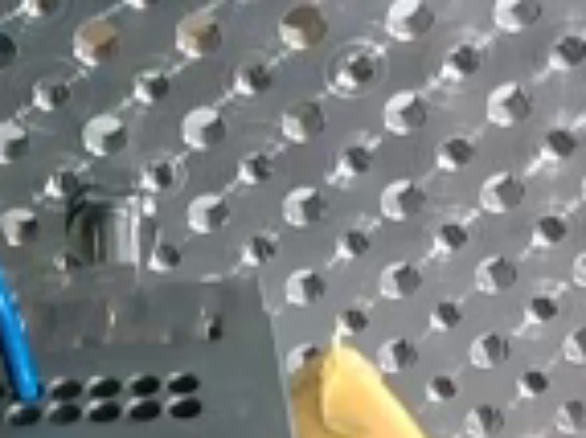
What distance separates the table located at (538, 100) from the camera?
257 millimetres.
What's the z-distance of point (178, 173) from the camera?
254 millimetres.
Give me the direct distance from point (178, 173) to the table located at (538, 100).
73 millimetres.
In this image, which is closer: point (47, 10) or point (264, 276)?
Point (47, 10).
